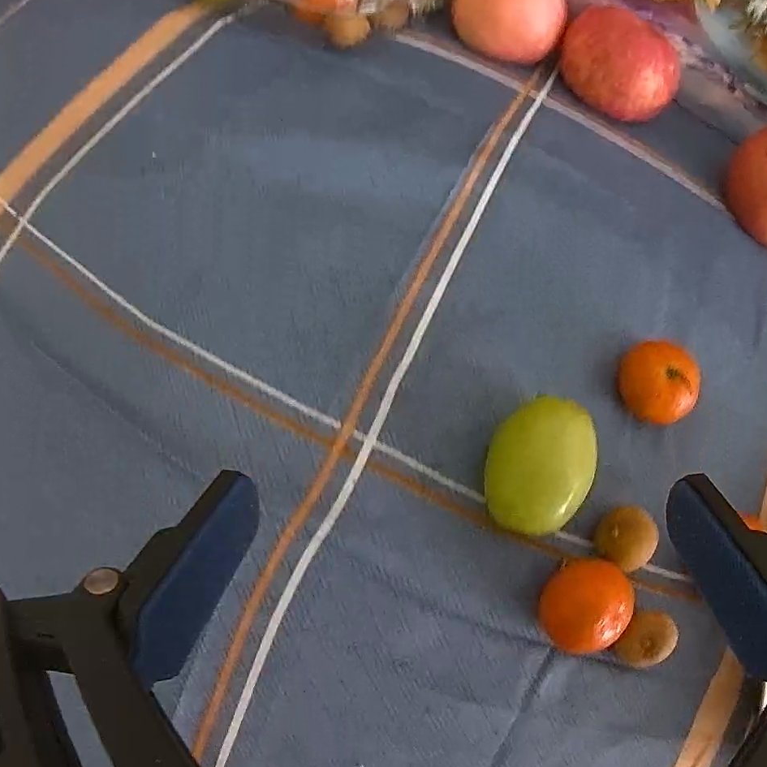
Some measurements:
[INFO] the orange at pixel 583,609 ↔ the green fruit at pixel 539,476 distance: 0.052 m
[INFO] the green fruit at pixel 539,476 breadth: 0.039 m
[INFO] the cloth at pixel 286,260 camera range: 0.200 m
